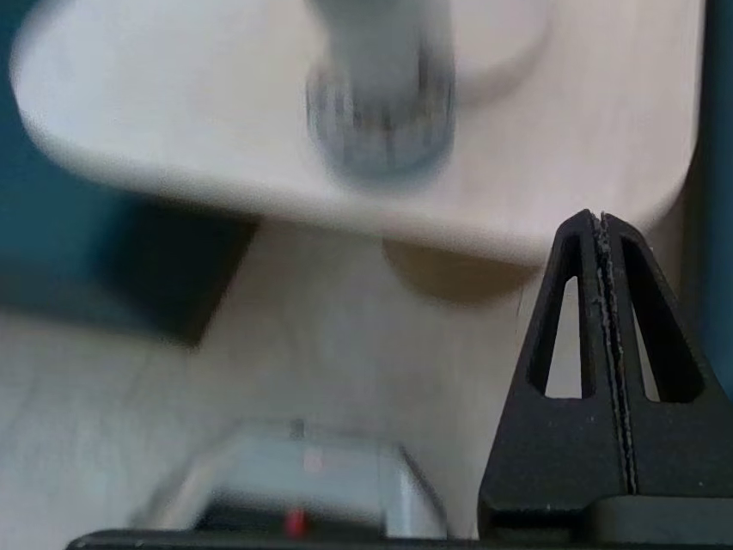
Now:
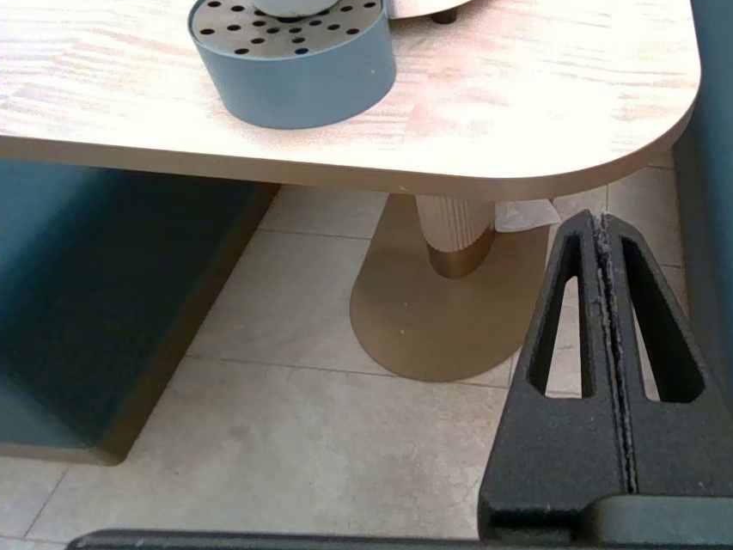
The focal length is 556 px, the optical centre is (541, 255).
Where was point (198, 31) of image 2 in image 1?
[311, 98]
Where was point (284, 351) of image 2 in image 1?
[326, 266]
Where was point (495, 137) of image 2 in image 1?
[526, 200]
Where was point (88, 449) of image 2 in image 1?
[170, 336]
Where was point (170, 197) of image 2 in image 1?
hidden
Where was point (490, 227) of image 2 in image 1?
hidden
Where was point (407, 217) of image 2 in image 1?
hidden
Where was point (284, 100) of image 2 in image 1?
[372, 162]
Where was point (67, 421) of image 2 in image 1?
[158, 318]
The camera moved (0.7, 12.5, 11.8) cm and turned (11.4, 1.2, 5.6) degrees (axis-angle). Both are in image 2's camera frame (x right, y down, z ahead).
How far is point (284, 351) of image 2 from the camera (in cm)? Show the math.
Match in image 1: (326, 266)
Lens distortion: small
With the camera's turn undone = (326, 266) rotated by (-11.4, -1.2, -5.6) degrees = (314, 402)
Shift in y = 402 − 351 = 51 px
Pixels from centre = 402 − 255 = 147 px
Depth = (focal length × move down − pixels from centre × move ahead) / shift = (556 × 12.5 − 147 × 11.8) / 51 = (6950 − 1734.6) / 51 = 5215.4 / 51 = 102.3 cm
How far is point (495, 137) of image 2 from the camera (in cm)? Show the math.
Match in image 1: (526, 200)
Lens distortion: small
With the camera's turn undone = (526, 200) rotated by (-11.4, -1.2, -5.6) degrees = (514, 313)
Shift in y = 313 − 137 = 176 px
Pixels from centre = 313 − 255 = 58 px
Depth = (focal length × move down − pixels from centre × move ahead) / shift = (556 × 12.5 − 58 × 11.8) / 176 = (6950 − 684.4) / 176 = 6265.6 / 176 = 35.6 cm
